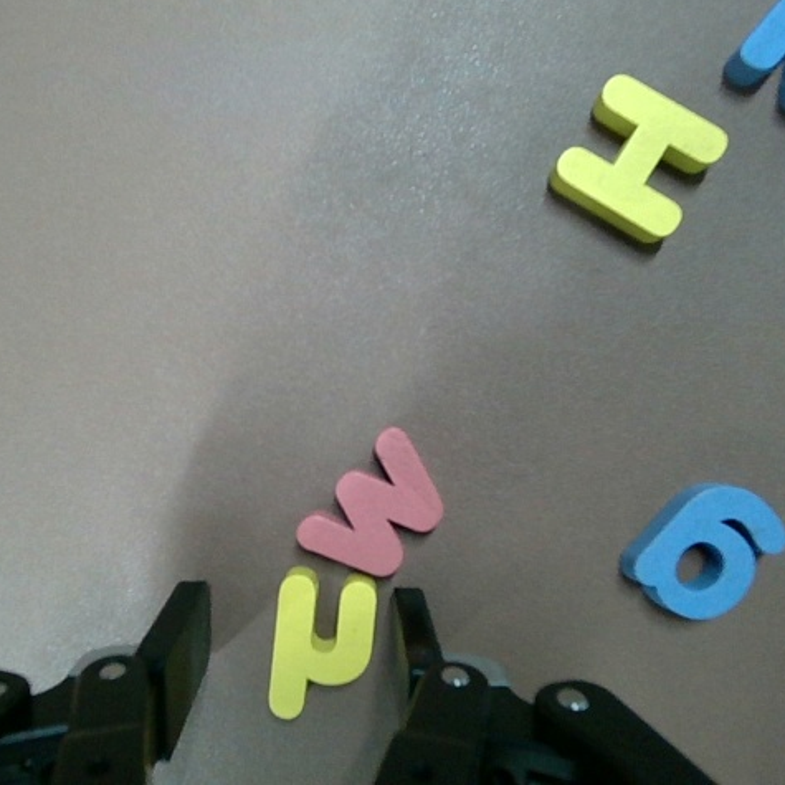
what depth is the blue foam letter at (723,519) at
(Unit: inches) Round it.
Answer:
About 6 inches.
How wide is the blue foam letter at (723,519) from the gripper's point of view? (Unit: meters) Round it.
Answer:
The blue foam letter at (723,519): about 0.03 meters.
